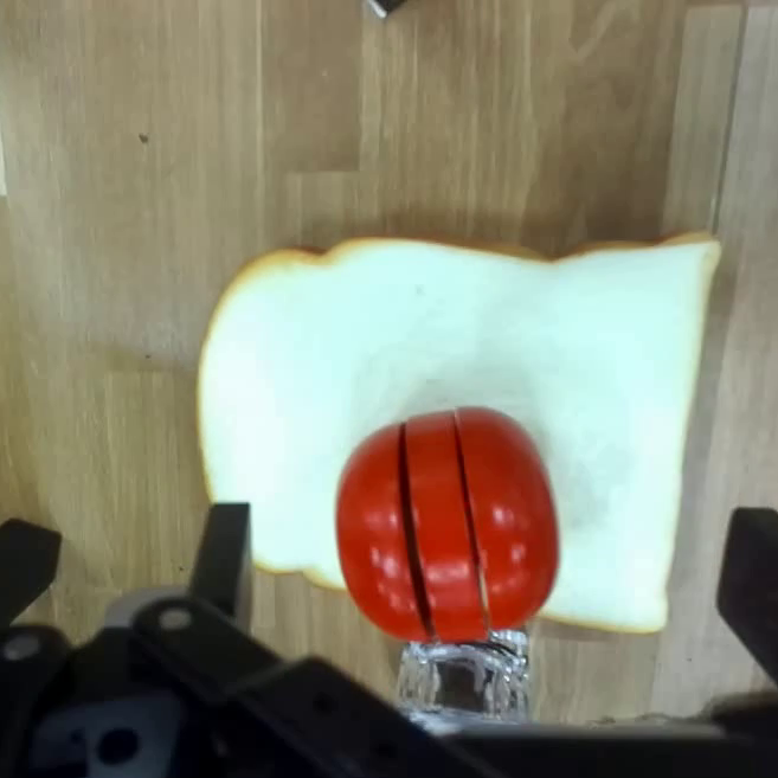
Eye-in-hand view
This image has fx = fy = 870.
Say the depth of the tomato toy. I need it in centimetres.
Looks like 17.6 cm.

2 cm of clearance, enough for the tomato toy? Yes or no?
no

